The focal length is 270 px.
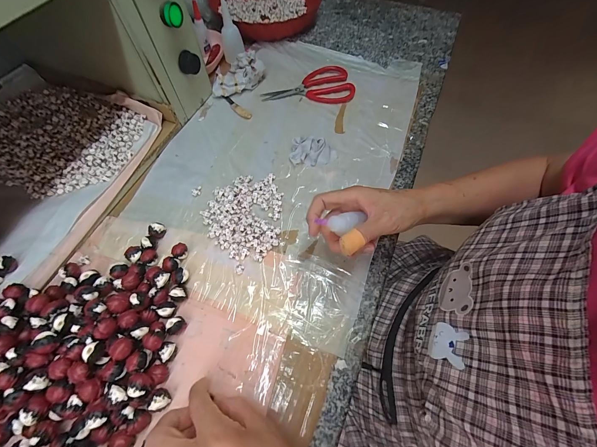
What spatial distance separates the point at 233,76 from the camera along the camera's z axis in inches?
19.57

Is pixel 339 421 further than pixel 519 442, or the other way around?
pixel 339 421

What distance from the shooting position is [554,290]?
177 mm

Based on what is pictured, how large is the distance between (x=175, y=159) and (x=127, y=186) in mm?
80

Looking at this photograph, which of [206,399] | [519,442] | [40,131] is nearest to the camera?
[519,442]

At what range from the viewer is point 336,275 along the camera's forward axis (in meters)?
0.338

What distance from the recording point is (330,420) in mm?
273

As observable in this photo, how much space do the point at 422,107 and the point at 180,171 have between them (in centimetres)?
44.1

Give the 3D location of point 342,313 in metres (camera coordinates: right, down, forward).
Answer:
(0.051, 0.105, 0.317)

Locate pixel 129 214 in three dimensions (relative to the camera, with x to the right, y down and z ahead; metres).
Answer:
(-0.238, -0.013, 0.382)

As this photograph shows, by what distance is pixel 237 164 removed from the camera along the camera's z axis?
42.4 cm

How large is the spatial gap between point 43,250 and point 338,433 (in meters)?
0.407

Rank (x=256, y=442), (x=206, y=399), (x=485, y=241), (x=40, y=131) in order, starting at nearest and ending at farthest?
1. (x=256, y=442)
2. (x=206, y=399)
3. (x=485, y=241)
4. (x=40, y=131)

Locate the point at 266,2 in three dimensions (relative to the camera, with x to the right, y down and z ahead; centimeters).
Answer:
(-8.1, -56.8, 69.5)

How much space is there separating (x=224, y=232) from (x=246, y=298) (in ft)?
0.296

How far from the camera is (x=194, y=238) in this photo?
364 millimetres

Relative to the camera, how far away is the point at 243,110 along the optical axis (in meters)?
0.477

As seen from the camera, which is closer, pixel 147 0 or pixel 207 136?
pixel 147 0

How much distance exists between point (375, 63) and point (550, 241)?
19.99 inches

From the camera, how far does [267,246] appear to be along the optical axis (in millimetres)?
349

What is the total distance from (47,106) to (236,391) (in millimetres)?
533

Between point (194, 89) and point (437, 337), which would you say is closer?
point (437, 337)

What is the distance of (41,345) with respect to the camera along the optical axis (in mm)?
263
